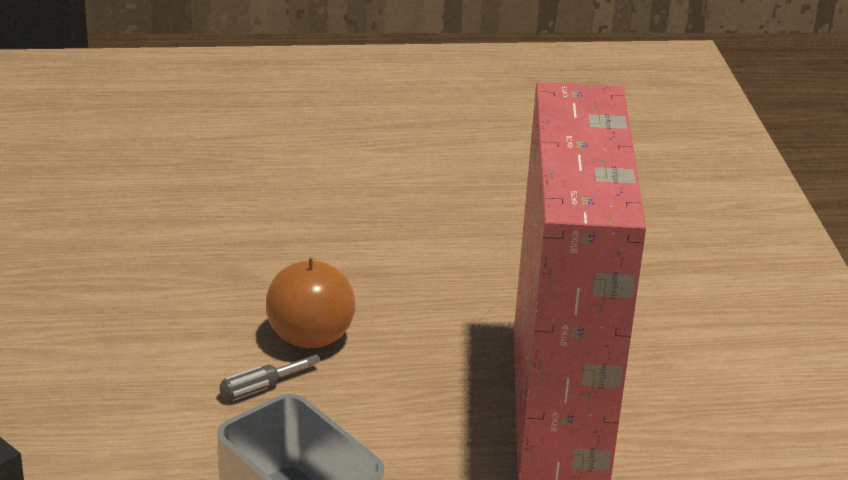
what is distance of the box seen at x=576, y=282 to the camera
[centimeters] Format: JSON
=> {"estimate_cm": 98.2}
quick check: pixel x=540, y=86 or pixel x=812, y=115 closer to cam? Format: JSON
=> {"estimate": "pixel x=540, y=86"}
Identify the one closer to the camera: the screwdriver seen at x=259, y=378 or pixel x=312, y=224. Format: JSON
=> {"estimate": "screwdriver seen at x=259, y=378"}
Estimate the camera's range to pixel x=511, y=182. [centimeters] Format: JSON
=> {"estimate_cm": 140.7}
Pixel x=632, y=181 — depth? [centimeters] Format: JSON
=> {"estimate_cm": 100.3}
Tell which is farther away: pixel x=599, y=475 or pixel x=760, y=98. Format: JSON
=> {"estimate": "pixel x=760, y=98"}
